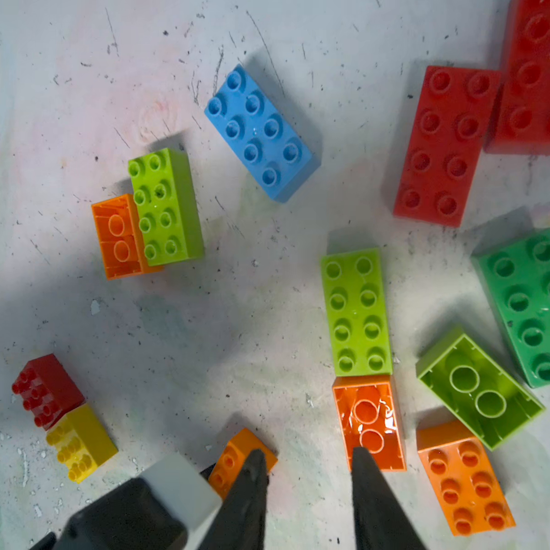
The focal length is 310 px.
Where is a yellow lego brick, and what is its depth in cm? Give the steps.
Location: (81, 442)
Endpoints: (63, 416), (96, 469)
Size in pixels = sqrt((96 - 63)^2 + (469 - 416)^2) = 62 px
Actual size: about 4.8 cm
Distance from the camera = focal length * actual size / size in pixels = 310 * 4.8 / 62 = 24.0 cm
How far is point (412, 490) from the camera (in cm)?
18.7
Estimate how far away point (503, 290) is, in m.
0.144
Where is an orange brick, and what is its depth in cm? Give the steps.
Location: (451, 451)
Endpoints: (435, 491), (491, 467)
Size in pixels = sqrt((491 - 435)^2 + (491 - 467)^2) = 61 px
Actual size: about 3.1 cm
Distance from the camera = focal length * actual size / size in pixels = 310 * 3.1 / 61 = 15.8 cm
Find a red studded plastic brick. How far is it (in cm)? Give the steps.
Location: (454, 109)
Endpoints: (411, 134), (479, 151)
Size in pixels = sqrt((479 - 411)^2 + (151 - 134)^2) = 70 px
Actual size: about 3.1 cm
Distance from the camera = focal length * actual size / size in pixels = 310 * 3.1 / 70 = 13.7 cm
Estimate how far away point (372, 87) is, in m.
0.166
